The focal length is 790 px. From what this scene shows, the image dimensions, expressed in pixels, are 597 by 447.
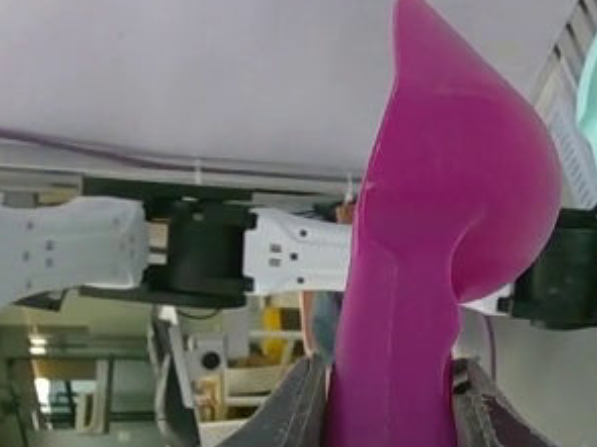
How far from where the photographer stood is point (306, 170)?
3.086ft

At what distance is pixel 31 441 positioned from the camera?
450.4cm

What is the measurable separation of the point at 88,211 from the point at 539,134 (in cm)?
39.9

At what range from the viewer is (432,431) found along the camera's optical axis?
121mm

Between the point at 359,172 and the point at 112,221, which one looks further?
the point at 359,172

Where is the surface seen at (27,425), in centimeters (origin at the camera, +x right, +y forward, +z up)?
(-149.6, 452.2, -113.2)

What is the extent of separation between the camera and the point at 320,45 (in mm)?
799

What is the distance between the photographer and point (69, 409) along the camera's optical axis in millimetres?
4535

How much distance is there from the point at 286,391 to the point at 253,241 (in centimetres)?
44.7

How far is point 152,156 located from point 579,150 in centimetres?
46.1

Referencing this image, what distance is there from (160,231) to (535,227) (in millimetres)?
440

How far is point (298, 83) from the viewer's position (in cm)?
83.9

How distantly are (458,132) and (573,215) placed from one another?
40.6cm

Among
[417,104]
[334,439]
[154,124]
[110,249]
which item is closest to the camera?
[334,439]

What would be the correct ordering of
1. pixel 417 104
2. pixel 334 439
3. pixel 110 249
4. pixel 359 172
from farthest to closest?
pixel 359 172, pixel 110 249, pixel 417 104, pixel 334 439

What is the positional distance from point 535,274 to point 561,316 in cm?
3.6

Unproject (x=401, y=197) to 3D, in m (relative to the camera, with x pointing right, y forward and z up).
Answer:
(0.022, 0.168, 0.005)

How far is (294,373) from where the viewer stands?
0.434 feet

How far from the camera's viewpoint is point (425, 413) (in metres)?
0.124

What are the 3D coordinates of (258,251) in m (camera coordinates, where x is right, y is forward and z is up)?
(-0.027, 0.568, -0.021)

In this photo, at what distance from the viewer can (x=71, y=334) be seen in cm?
456.4

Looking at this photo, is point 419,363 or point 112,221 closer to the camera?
point 419,363

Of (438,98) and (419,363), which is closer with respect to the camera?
(419,363)
